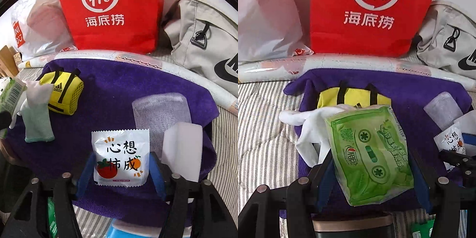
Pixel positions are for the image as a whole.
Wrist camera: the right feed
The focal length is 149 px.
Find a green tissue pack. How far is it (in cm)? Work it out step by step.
Location: (370, 158)
Edge pixels: (334, 162), (407, 148)
Size in the image = sqrt((407 - 334)^2 + (162 - 148)^2) = 74 px
Actual size: about 5.3 cm
Distance = focal length * actual size / size in the image = 149 * 5.3 / 74 = 10.7 cm
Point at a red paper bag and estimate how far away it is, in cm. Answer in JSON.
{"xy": [375, 2], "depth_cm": 20.9}
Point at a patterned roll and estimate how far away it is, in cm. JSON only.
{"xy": [351, 62], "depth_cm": 24.2}
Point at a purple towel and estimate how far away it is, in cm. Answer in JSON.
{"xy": [411, 96], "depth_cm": 27.6}
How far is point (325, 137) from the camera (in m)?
0.140
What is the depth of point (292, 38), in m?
0.226
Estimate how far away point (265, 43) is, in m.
0.181
